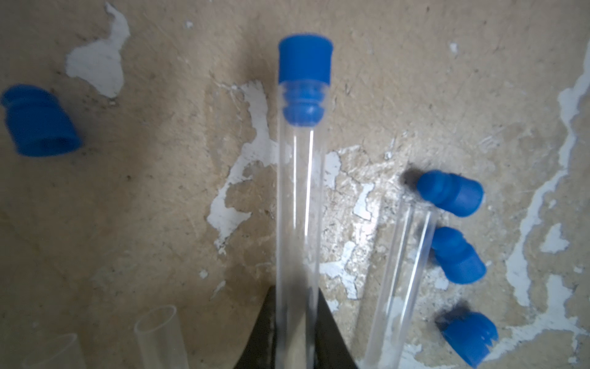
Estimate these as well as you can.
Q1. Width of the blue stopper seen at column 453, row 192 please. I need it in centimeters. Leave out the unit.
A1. 1.5

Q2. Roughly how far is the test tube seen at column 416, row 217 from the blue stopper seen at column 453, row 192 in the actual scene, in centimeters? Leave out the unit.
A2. 1.9

